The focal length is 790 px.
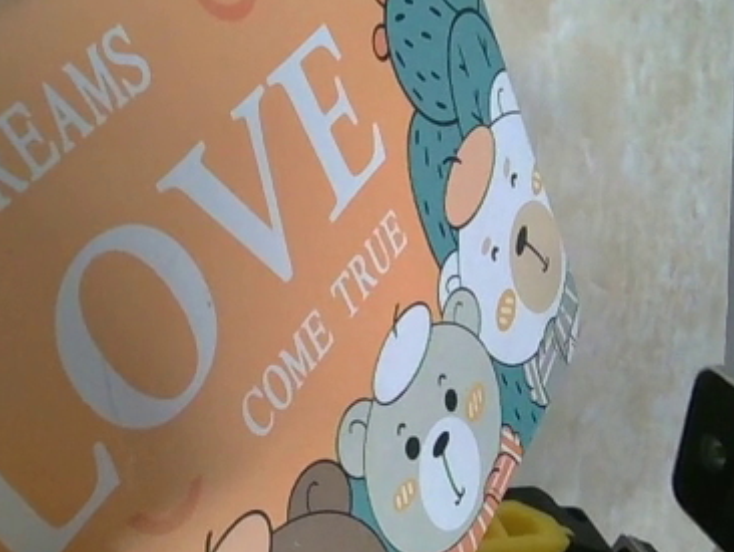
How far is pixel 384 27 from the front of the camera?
0.429ft

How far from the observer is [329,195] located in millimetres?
121

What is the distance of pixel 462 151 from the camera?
5.93 inches

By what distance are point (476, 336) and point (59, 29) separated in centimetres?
9.9

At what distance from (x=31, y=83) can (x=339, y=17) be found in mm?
54

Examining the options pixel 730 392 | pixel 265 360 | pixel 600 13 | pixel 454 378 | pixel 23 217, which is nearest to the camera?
pixel 23 217

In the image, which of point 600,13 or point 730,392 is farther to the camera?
point 600,13

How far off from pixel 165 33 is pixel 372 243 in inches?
1.93

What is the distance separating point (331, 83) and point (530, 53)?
22.8 centimetres

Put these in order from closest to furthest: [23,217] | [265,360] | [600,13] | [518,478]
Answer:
[23,217] → [265,360] → [518,478] → [600,13]

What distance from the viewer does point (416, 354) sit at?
14.1cm

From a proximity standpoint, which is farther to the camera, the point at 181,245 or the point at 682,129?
the point at 682,129

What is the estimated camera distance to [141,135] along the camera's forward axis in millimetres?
94

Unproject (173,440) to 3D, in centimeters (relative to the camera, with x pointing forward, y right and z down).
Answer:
(9.8, -2.5, 2.1)

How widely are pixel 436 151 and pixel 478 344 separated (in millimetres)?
40

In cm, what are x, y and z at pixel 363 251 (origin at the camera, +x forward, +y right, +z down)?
(12.8, -0.1, -0.4)

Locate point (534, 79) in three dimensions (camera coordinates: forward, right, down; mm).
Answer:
(333, 67, -79)

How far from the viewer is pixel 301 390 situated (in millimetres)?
118

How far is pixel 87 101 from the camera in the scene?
0.287 feet

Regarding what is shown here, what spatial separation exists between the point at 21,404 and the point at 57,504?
13mm

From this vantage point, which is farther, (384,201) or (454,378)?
(454,378)

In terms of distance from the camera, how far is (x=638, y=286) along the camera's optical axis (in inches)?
17.12

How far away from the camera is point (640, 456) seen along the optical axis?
1.473ft
